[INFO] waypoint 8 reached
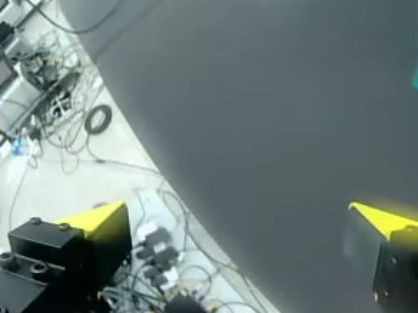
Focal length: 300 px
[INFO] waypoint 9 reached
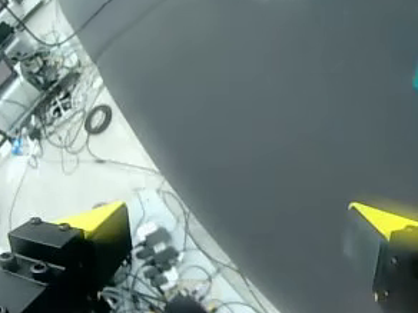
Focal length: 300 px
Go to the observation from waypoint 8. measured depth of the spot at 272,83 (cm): 50
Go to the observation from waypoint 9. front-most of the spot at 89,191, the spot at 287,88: spot at 287,88
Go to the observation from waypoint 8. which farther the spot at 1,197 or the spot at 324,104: spot at 1,197
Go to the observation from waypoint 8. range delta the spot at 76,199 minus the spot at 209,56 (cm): 99
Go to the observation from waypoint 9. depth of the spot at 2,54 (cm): 159
